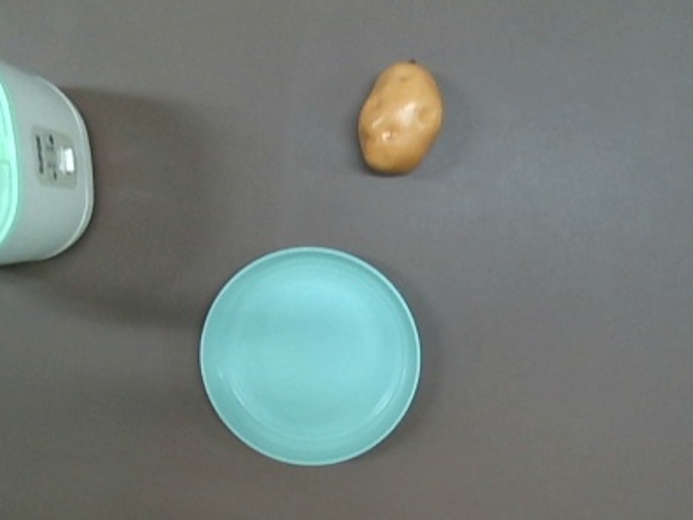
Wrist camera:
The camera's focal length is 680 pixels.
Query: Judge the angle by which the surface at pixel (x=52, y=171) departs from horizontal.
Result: 86°
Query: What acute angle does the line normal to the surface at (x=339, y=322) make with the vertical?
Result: 1°
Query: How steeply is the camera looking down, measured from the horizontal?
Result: 85°
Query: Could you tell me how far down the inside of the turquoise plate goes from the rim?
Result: 1.5 cm
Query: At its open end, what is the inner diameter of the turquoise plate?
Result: 18.6 cm
